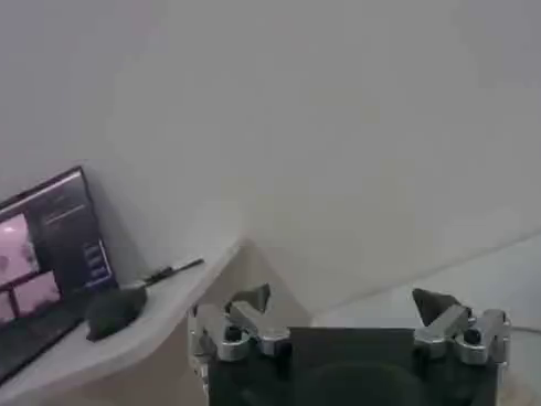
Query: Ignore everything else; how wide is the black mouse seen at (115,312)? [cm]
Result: 7.8
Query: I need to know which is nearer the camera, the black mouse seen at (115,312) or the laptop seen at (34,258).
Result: black mouse
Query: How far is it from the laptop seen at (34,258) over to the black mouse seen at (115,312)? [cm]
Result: 40.2
